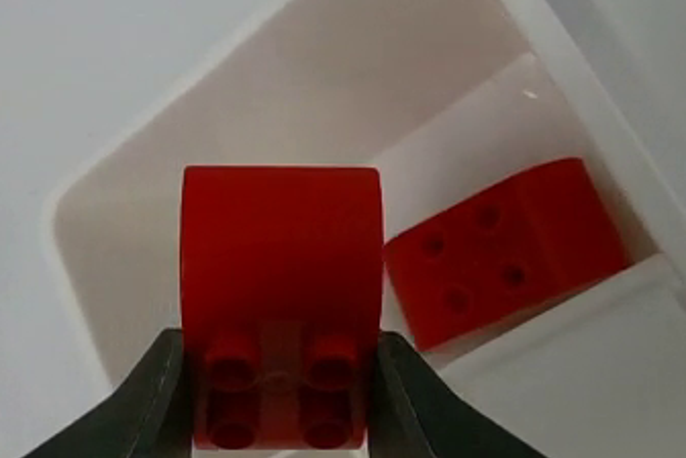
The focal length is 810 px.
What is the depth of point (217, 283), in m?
0.126
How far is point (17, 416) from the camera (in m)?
0.363
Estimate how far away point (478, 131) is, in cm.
24.7
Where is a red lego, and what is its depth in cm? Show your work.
Pixel: (531, 240)
Endpoints: (401, 305), (602, 204)
Apparent span = sqrt((602 - 401)**2 + (305 - 204)**2) = 225 px
Real span ~ 5.8 cm
Depth = focal length * real span / apparent span = 810 * 5.8 / 225 = 20.9 cm
